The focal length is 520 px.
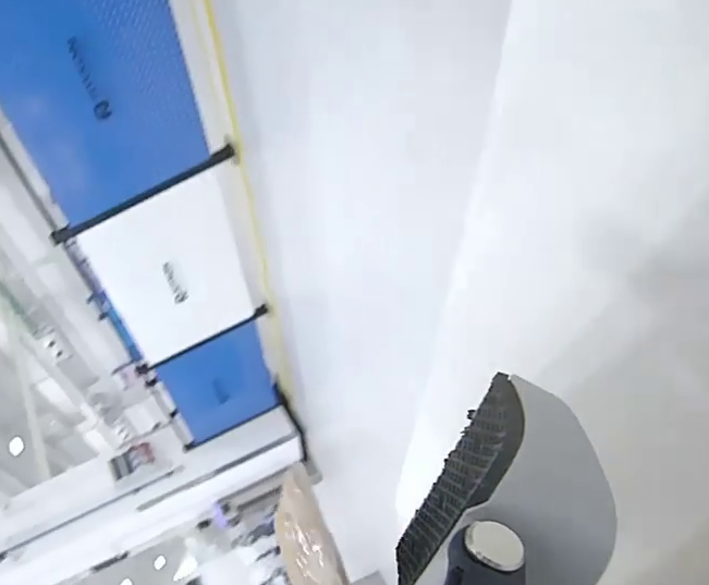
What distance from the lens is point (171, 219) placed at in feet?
10.54

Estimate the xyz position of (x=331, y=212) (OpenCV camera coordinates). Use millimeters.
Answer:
(-110, -327, 2312)

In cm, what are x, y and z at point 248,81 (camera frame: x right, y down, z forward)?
(-48.6, -96.3, 248.1)

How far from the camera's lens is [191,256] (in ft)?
11.42

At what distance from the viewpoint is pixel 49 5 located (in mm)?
2189

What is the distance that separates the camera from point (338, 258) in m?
2.50

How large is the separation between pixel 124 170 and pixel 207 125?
536mm

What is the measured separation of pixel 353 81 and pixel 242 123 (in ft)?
4.25

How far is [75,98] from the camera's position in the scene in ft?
8.07

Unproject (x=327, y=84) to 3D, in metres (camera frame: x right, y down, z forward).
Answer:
(-0.100, -0.678, 1.850)

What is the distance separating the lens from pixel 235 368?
4.52 metres

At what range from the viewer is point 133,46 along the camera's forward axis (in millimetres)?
2510

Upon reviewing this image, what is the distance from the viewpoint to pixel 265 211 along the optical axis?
319.2cm

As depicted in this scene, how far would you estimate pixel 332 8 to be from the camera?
1615mm
